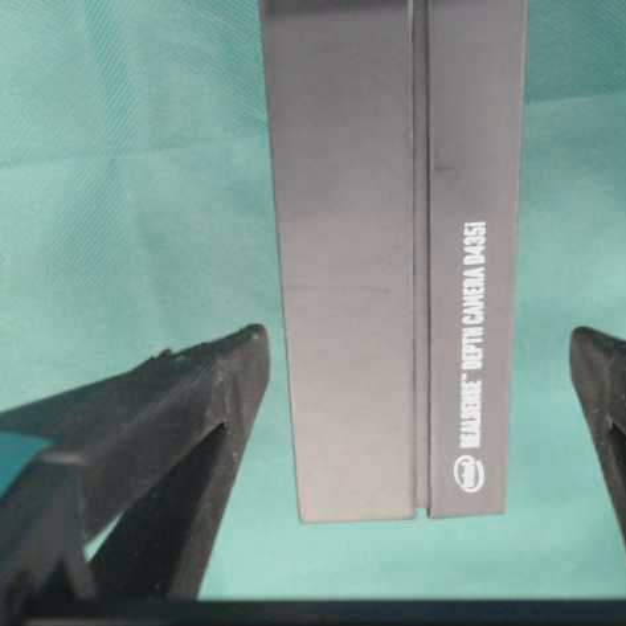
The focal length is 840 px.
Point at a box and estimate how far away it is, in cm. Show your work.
Position in the image: (395, 95)
Edge pixels: (281, 260), (514, 260)
Size in the image = 514 − 281 = 233 px
True size ≈ 5.3 cm
Depth = focal length × true size / size in the image = 840 × 5.3 / 233 = 19.1 cm
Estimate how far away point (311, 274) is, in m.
0.192
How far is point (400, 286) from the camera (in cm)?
19.5
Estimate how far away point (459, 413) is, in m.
0.210
